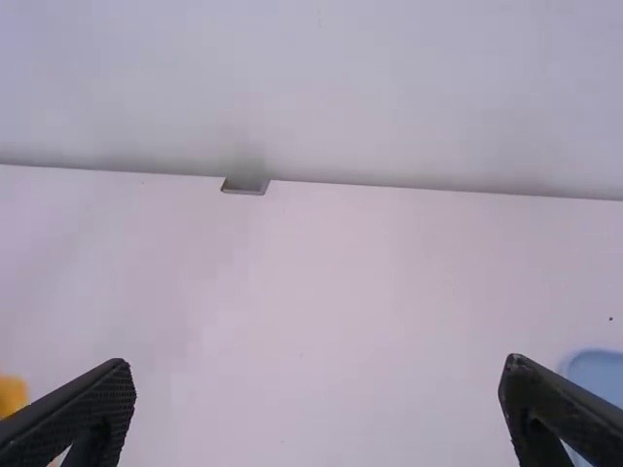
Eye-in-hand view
Which of these two is further from the camera: the spot at (27,337), the spot at (473,436)?

spot at (27,337)

Which of these two is further from the camera: the spot at (474,56), the small grey fitting at (245,186)?

small grey fitting at (245,186)

Which of these two is further from the camera: the blue tray at (603,377), the pale wall at (311,88)?

pale wall

Which of these two is further from the camera: the spot at (200,399), the white worktop at (311,293)?

white worktop at (311,293)

Which of these two is further from the camera: the spot at (75,336), the spot at (35,221)?

spot at (35,221)

